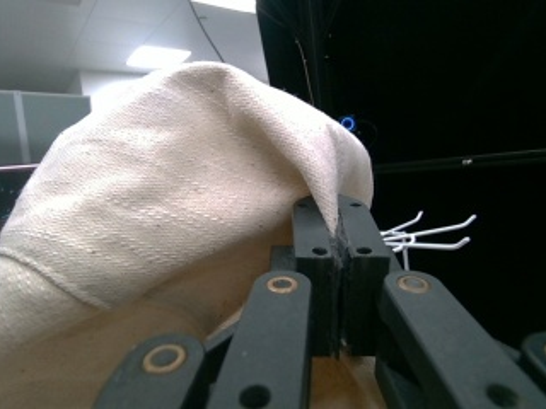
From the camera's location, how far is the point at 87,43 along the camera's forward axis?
11.485ft

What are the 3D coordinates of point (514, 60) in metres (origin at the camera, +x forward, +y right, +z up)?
(1.145, 0.773, 0.462)

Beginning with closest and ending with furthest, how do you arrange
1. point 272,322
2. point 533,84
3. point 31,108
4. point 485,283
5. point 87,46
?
point 272,322, point 533,84, point 485,283, point 31,108, point 87,46

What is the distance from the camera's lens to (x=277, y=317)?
6.3cm

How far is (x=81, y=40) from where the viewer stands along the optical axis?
134.79 inches

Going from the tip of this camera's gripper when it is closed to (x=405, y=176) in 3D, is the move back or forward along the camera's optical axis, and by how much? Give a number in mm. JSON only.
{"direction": "forward", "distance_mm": 1421}

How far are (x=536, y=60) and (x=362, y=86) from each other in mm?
700

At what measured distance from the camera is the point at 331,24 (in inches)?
68.46

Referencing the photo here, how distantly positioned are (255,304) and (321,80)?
72.64 inches

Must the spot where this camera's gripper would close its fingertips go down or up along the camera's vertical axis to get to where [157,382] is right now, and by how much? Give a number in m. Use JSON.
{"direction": "down", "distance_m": 0.018}

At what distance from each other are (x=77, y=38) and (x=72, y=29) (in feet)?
0.450

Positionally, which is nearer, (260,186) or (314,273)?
(314,273)

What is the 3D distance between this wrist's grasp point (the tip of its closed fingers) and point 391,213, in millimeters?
1576

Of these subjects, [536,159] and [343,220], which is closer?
[343,220]

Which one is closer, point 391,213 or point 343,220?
point 343,220

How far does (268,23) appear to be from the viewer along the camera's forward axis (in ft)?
6.246

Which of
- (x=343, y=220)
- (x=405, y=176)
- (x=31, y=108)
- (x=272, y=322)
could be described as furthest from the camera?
(x=31, y=108)

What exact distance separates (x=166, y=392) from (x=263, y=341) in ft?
0.051

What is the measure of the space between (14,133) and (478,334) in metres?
2.576

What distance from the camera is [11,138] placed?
2.116m

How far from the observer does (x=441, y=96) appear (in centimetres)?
136.6

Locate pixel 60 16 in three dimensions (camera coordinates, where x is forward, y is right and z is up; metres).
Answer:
(3.066, -1.724, 1.534)

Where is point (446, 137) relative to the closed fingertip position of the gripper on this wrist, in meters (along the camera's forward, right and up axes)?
(1.262, 0.644, 0.263)

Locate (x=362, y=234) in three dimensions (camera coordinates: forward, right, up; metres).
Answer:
(0.089, 0.022, -0.007)

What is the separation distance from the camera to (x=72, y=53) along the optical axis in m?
3.631

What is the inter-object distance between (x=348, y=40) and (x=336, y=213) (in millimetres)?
1778

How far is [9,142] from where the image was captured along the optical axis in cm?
210.9
